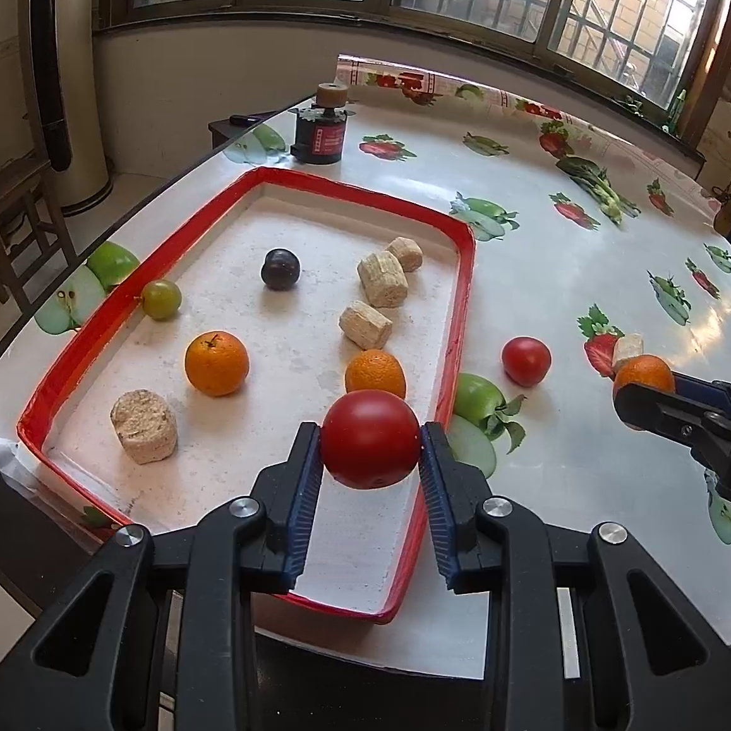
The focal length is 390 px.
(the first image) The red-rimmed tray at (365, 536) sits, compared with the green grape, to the right in the photo.
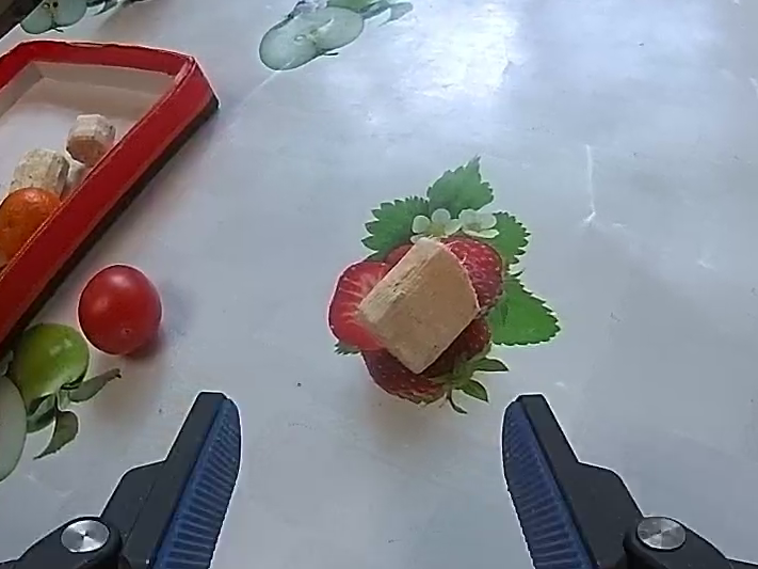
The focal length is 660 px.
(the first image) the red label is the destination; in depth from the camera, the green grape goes farther
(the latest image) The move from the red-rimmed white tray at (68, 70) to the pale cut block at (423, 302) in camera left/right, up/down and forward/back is 21 centimetres to the right, 13 centimetres down and 21 centimetres back.
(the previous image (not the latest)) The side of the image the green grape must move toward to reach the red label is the right.
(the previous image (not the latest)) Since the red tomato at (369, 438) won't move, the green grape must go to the right in the image to meet it.
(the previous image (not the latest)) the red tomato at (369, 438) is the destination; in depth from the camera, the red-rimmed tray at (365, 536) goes closer
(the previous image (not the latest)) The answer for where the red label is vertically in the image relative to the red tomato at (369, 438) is up.
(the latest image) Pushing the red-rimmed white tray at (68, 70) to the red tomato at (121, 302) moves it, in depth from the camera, closer
